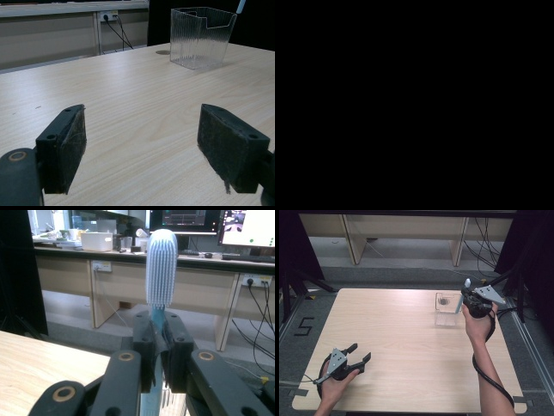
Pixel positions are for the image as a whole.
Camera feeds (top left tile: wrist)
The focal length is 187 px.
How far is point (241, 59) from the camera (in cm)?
46.3
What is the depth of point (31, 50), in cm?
136.9
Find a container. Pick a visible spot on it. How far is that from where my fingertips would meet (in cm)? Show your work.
Where the fingertips would meet: pixel (143, 115), depth ≈ 11.4 cm
Container: pixel (200, 36), depth ≈ 36.2 cm
Ahead = object depth - fingertip depth = 36.2 - 11.4 = 24.8 cm
Right of the fingertips ≈ 13.4 cm
Down from the fingertips ≈ -13.8 cm
Distance = sqrt(ahead^2 + right^2 + down^2) = sqrt(24.8^2 + 13.4^2 + (-13.8)^2) = 31.4 cm
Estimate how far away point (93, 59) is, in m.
0.48
